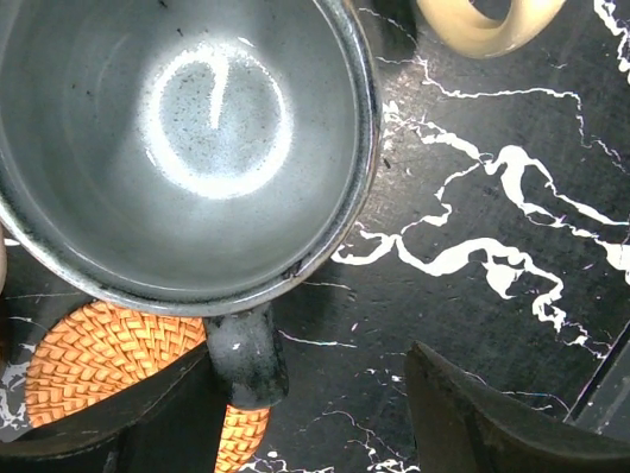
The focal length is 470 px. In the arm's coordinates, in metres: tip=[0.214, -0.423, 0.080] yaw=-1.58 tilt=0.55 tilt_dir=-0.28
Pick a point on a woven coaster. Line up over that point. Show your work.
Woven coaster: pixel (105, 347)
Going straight down, the gripper lands at: (297, 286)
Gap right in the image ≈ -0.083 m
Gap up in the image ≈ -0.022 m
Image right, in the arm's axes = (cos(yaw), sin(yaw)) = (cos(-1.58), sin(-1.58)) = (-0.009, -1.000)
Image up, in the arm's axes = (-sin(yaw), cos(yaw)) = (1.000, -0.009)
Move = gap right × image right + gap up × image up = -0.083 × (-0.009, -1.000) + (-0.022) × (1.000, -0.009) = (-0.021, 0.083) m
Target = tip + move = (0.214, -0.423) + (-0.021, 0.083) = (0.193, -0.340) m
Length of the move = √((-0.021)² + 0.083²) = 0.086 m
Lined up before the move (within 0.02 m)? 0.086 ≥ 0.02, so no
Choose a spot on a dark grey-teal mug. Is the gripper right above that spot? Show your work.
Dark grey-teal mug: pixel (176, 151)
Going straight down, the gripper lands at: (297, 286)
Gap right in the image ≈ -0.044 m
Gap up in the image ≈ 0.059 m
Image right, in the arm's axes = (cos(yaw), sin(yaw)) = (cos(-1.58), sin(-1.58)) = (-0.009, -1.000)
Image up, in the arm's axes = (-sin(yaw), cos(yaw)) = (1.000, -0.009)
Move = gap right × image right + gap up × image up = -0.044 × (-0.009, -1.000) + 0.059 × (1.000, -0.009) = (0.059, 0.043) m
Target = tip + move = (0.214, -0.423) + (0.059, 0.043) = (0.273, -0.380) m
Length of the move = √(0.059² + 0.043²) = 0.073 m
Lined up (within 0.02 m)? 0.073 ≥ 0.02, so no
